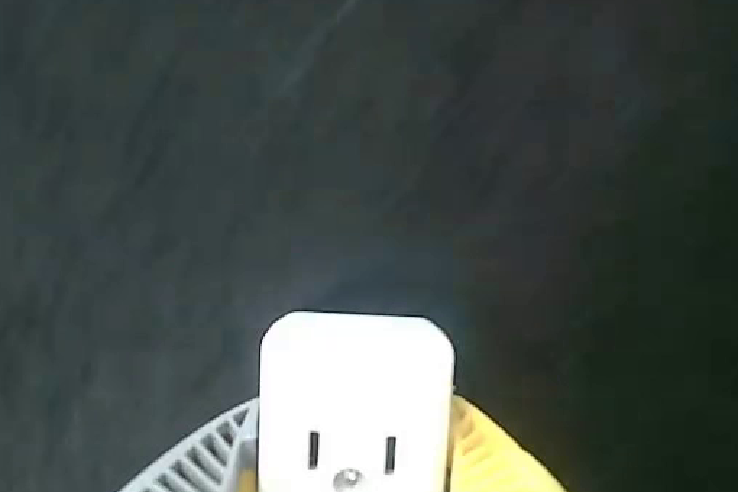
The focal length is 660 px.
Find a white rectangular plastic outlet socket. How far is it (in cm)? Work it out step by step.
Pixel: (355, 489)
Edge pixels: (258, 481), (445, 489)
Apparent size = √((445 - 258)² + (489 - 481)²) = 187 px
Physical size ≈ 3.0 cm
Distance = focal length · physical size / apparent size = 660 · 3.0 / 187 = 10.6 cm
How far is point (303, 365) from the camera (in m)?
0.101
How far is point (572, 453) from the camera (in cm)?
12.0
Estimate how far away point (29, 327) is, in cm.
13.1
